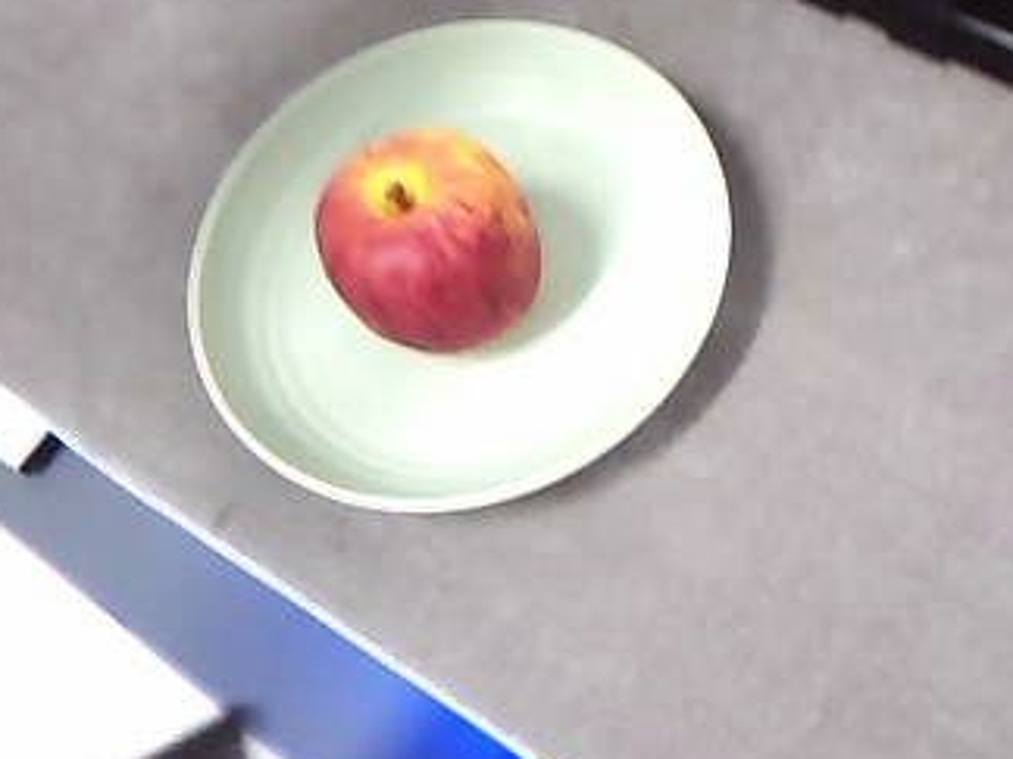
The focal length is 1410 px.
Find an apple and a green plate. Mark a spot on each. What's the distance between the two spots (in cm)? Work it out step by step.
Apple: at (420, 220), depth ~ 45.7 cm
Green plate: at (373, 423), depth ~ 50.4 cm
Offset across the image ~ 6.9 cm
Depth offset = 50.4 - 45.7 = 4.7 cm
Distance = sqrt(offset across the image**2 + depth offset**2) = sqrt(6.9**2 + 4.7**2) = 8.3 cm
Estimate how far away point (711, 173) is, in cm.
50.0
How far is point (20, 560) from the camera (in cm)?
50.9
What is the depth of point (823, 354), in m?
0.494
